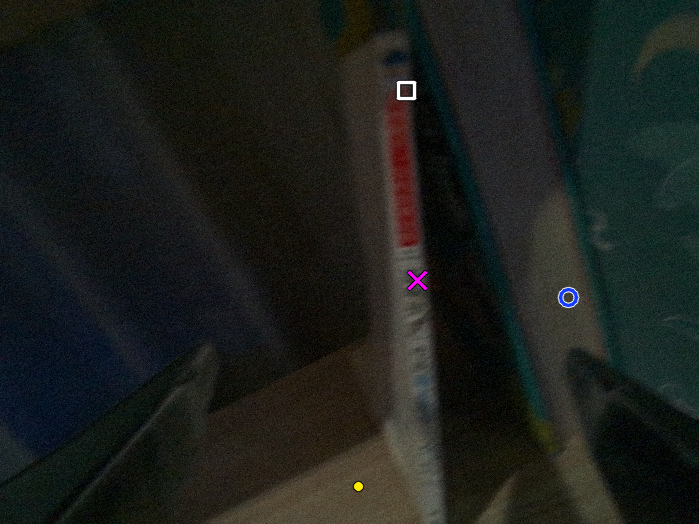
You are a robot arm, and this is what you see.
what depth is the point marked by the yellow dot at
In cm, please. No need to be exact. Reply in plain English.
25 centimeters.

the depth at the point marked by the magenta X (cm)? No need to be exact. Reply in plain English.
The camera is 13 centimeters from the point marked by the magenta X.

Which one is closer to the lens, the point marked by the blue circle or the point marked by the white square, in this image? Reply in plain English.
I'd say the point marked by the white square.

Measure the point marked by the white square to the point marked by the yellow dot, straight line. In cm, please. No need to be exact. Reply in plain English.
It's about 22 centimeters.

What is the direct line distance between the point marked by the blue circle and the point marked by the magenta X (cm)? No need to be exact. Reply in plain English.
Around 8 centimeters.

